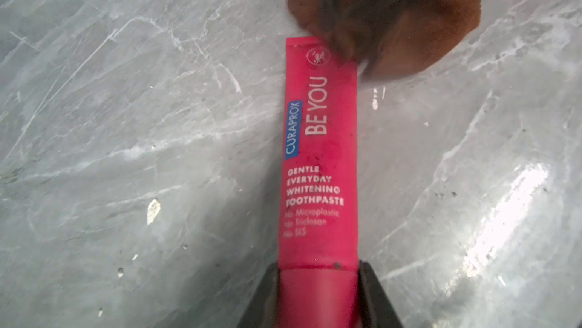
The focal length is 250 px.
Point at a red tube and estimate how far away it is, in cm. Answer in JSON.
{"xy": [316, 320], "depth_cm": 8.0}
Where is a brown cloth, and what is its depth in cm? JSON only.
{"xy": [407, 48], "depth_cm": 13.3}
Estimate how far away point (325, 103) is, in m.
0.126
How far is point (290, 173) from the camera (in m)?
0.109
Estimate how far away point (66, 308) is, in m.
0.149
